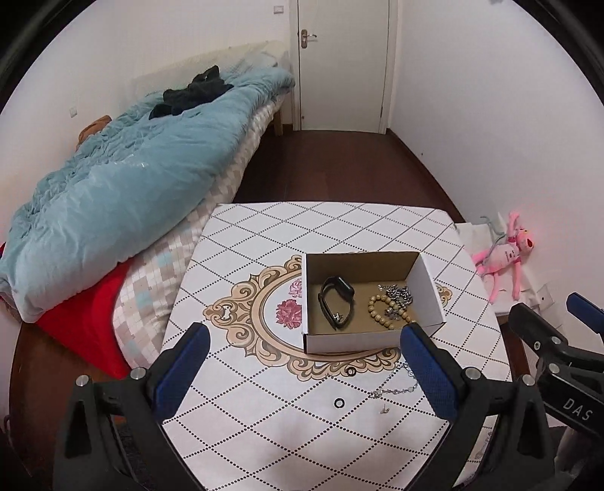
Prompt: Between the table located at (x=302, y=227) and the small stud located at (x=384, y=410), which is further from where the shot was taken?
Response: the table

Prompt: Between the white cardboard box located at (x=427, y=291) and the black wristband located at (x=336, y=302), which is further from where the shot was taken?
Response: the black wristband

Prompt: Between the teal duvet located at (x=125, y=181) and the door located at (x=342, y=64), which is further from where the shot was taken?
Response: the door

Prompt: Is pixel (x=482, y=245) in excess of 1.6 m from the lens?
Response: nope

